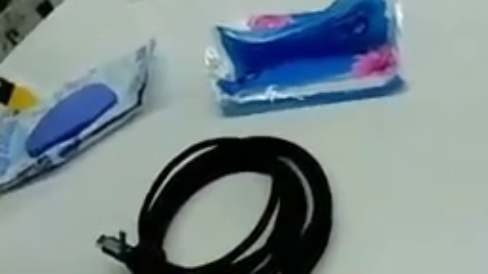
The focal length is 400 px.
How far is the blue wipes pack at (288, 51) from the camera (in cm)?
28.2
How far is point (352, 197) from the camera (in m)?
0.186
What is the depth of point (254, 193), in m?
0.215
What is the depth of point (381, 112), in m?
0.221
